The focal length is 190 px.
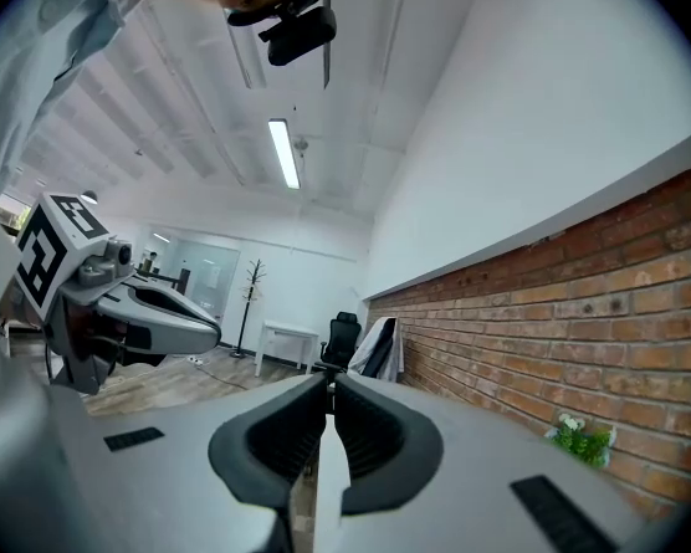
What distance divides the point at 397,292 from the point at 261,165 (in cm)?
318.6

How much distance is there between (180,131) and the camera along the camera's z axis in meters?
1.968

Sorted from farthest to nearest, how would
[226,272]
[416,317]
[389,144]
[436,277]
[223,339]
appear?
[226,272]
[223,339]
[389,144]
[416,317]
[436,277]

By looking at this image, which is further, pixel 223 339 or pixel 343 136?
pixel 223 339

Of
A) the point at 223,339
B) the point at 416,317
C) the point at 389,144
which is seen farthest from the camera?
the point at 223,339

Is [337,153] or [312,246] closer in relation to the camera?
[337,153]

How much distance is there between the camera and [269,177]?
3234 millimetres

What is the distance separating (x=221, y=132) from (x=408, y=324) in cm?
368.7

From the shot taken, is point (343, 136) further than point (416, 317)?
Yes

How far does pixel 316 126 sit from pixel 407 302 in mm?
2405

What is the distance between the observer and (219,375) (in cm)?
183.2

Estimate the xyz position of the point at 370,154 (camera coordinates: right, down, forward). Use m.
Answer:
(0.374, -1.683, 2.323)

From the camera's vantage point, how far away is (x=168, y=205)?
3.256 meters

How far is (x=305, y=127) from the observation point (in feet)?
6.761

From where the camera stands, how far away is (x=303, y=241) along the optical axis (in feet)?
11.250

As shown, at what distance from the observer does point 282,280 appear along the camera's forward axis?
3212 millimetres

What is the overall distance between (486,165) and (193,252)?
4585 mm

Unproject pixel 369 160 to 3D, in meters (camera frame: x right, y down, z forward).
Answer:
(0.367, -1.655, 2.435)

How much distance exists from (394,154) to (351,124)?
27.00 inches

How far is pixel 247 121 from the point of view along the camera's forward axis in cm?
198.2

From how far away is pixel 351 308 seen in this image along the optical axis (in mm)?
3257

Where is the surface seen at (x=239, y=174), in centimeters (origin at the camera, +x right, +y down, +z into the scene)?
(-213.4, -210.9, 318.5)

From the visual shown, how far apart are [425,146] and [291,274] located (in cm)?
274.4
